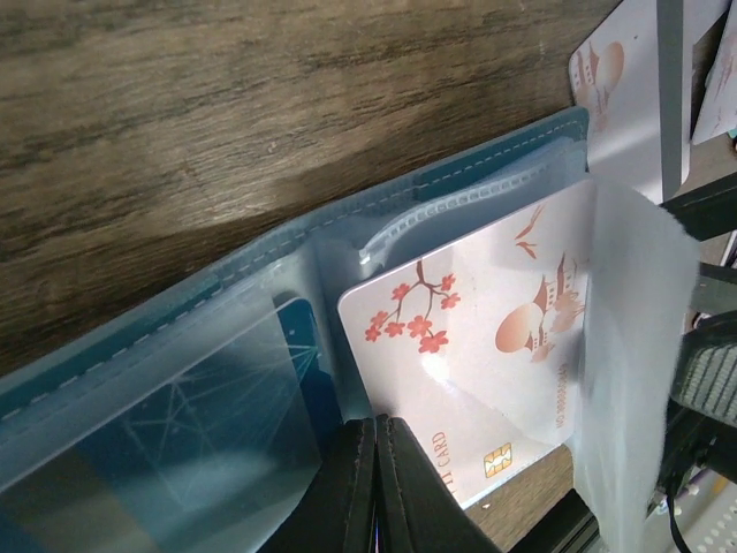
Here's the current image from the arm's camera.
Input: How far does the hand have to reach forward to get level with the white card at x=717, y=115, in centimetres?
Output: It's 10.2cm.
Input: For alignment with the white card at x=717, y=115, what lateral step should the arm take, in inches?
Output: Approximately 5.0in to the right.
